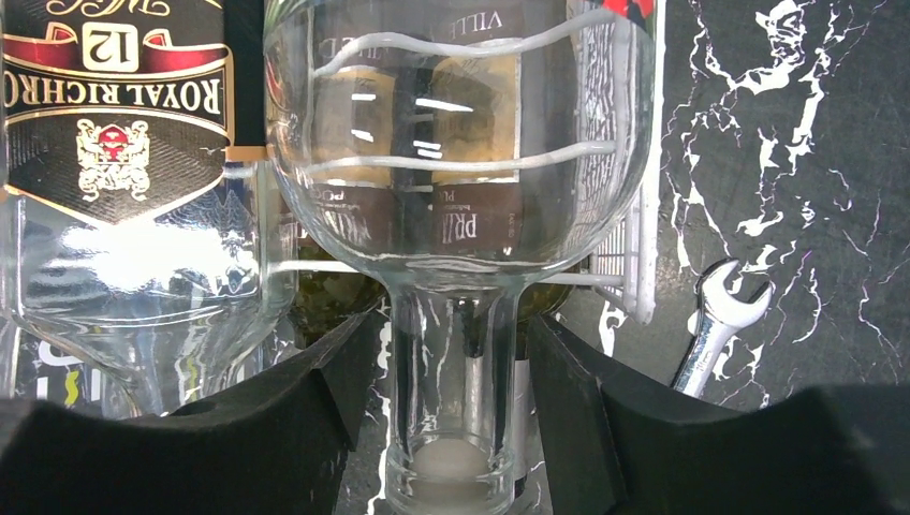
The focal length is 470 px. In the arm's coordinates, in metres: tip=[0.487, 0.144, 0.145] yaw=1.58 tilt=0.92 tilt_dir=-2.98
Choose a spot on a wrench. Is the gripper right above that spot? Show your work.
Wrench: at (728, 315)
Going straight down, the gripper lands at: (449, 321)
Gap right in the picture ≈ 0.128 m
Gap up in the picture ≈ -0.006 m
Picture right, in the arm's axes = (cos(yaw), sin(yaw)) = (cos(1.58), sin(1.58)) = (-0.009, 1.000)
Picture up, in the arm's axes = (-sin(yaw), cos(yaw)) = (-1.000, -0.009)
Move = gap right * picture right + gap up * picture up = 0.128 * (-0.009, 1.000) + (-0.006) * (-1.000, -0.009) = (0.005, 0.128) m
New position = tip + move = (0.487, 0.144) + (0.005, 0.128) = (0.492, 0.272) m
Length of the move = sqrt(0.005^2 + 0.128^2) = 0.128 m
Lined up (within 0.02 m)? 0.128 >= 0.02, so no
